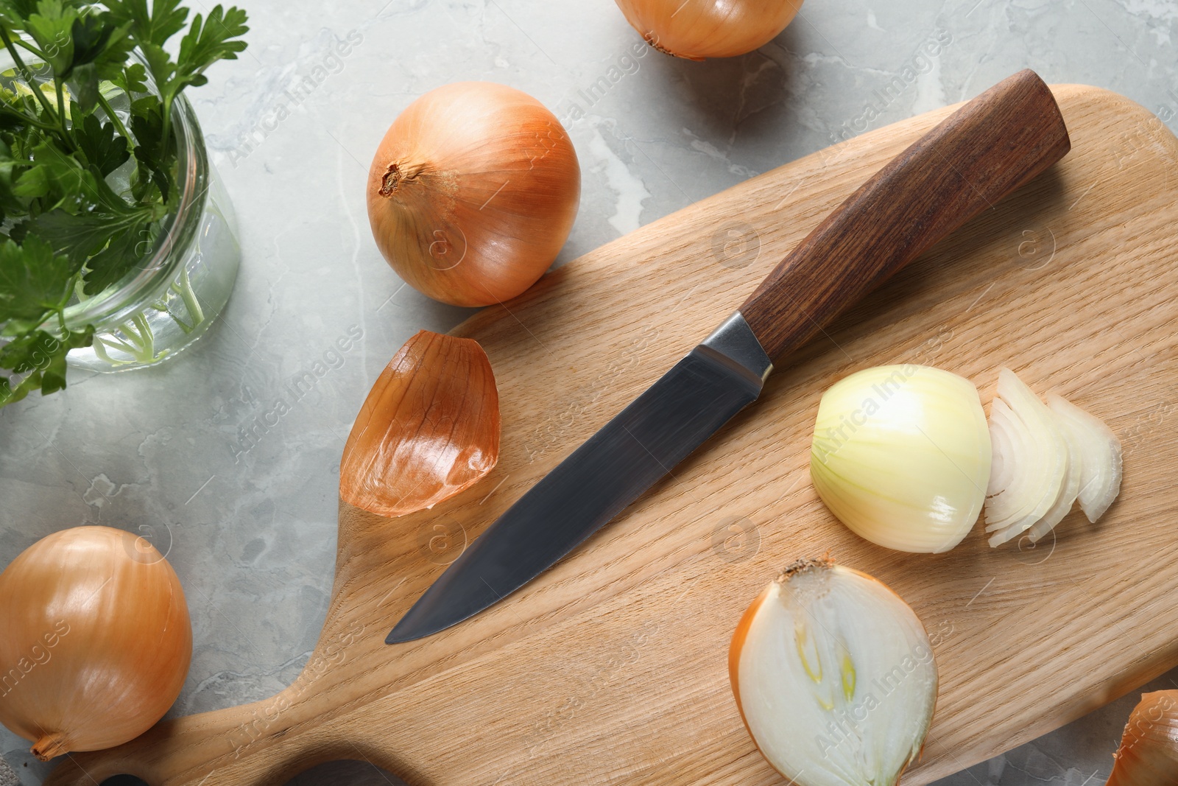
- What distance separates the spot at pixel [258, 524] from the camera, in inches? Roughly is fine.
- Close to 15 in.
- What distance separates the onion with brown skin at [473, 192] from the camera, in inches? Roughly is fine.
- Close to 13 in.
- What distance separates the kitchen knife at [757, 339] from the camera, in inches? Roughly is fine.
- Close to 14 in.
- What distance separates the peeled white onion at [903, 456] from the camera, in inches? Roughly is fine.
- Close to 13 in.
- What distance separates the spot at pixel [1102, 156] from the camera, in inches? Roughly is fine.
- Close to 15 in.
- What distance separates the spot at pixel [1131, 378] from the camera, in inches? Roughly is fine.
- Close to 14 in.
